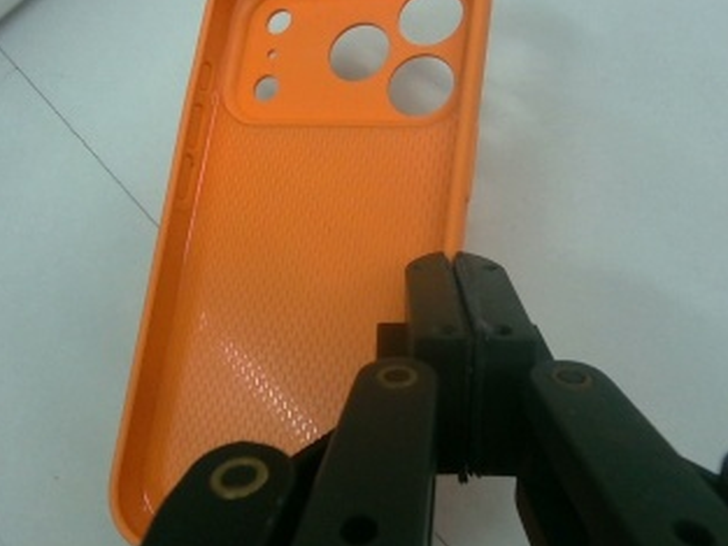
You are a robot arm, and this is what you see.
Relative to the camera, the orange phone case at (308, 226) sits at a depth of 14 cm.
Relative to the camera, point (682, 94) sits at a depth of 14 cm.
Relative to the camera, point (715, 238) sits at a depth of 13 cm.
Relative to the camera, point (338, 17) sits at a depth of 15 cm.
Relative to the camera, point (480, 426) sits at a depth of 8 cm.
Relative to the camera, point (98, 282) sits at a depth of 17 cm.
